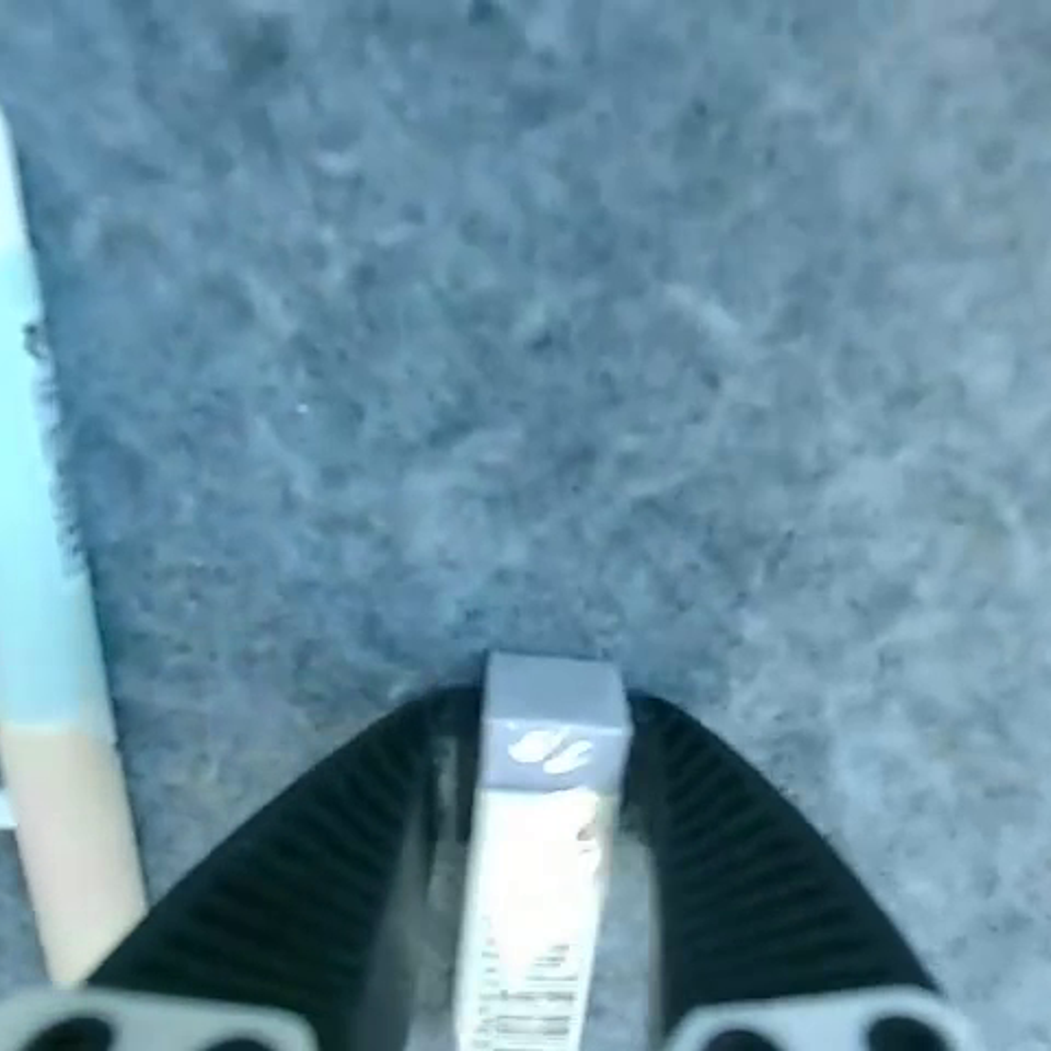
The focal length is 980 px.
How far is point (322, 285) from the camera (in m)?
0.10
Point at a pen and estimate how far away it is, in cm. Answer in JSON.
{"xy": [7, 502], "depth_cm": 9.9}
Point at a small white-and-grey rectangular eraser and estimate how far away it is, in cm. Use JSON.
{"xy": [539, 874], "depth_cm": 11.0}
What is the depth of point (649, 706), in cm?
11.6
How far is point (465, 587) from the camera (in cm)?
11.2
